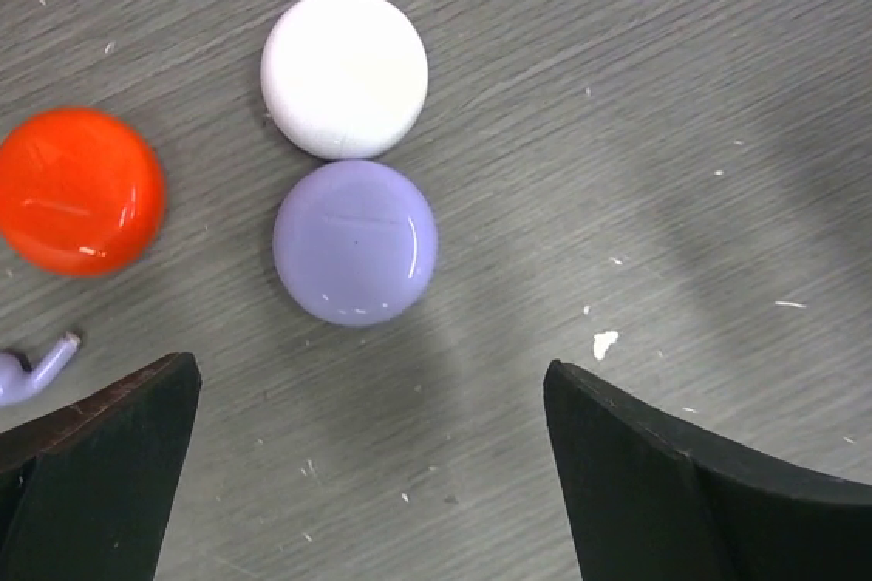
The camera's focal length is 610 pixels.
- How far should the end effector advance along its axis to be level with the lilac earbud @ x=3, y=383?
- 0.014 meters
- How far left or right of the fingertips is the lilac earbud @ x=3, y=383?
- 0.111 meters to the left
